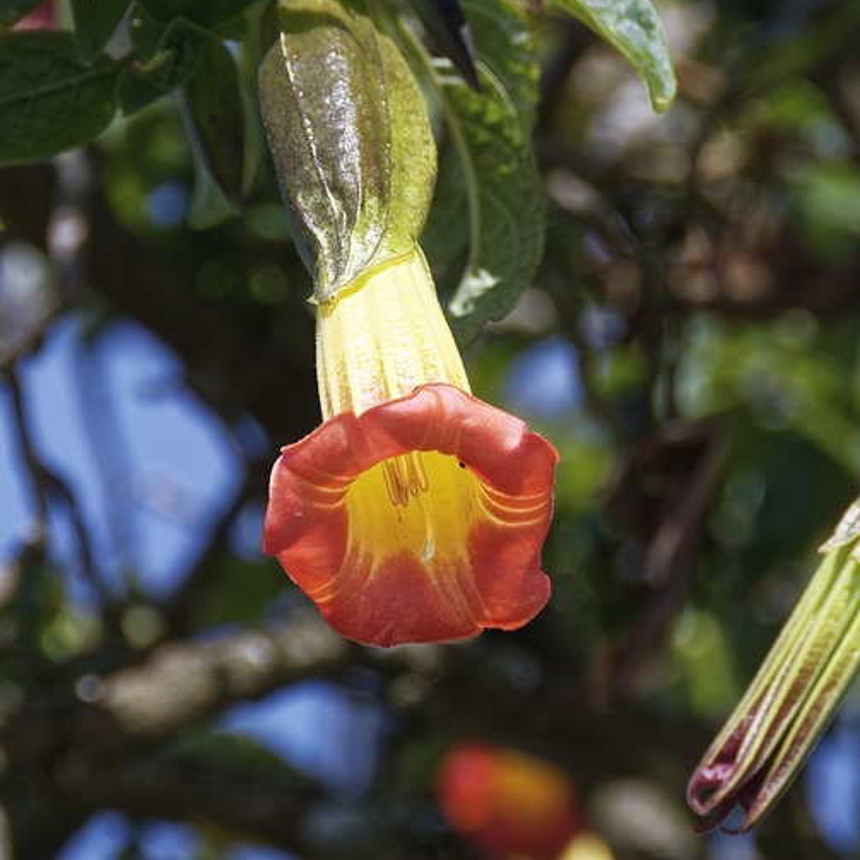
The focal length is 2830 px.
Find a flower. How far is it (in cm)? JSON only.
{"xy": [407, 477], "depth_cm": 66.2}
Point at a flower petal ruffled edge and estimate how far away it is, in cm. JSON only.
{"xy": [407, 582], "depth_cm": 64.8}
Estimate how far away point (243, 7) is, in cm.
69.6
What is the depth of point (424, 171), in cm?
67.9
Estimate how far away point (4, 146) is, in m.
0.70
